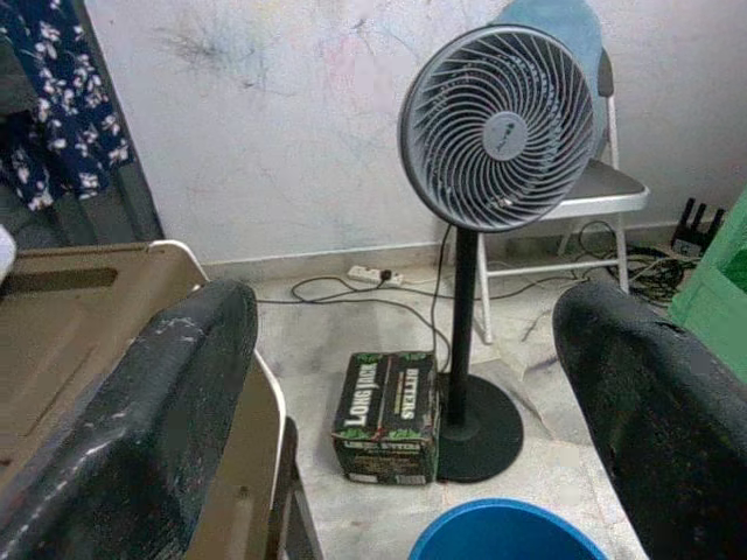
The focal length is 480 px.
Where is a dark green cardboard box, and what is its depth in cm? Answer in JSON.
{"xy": [388, 415], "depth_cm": 88.7}
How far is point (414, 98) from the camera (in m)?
0.576
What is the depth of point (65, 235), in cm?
95.3
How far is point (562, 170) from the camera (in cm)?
62.6
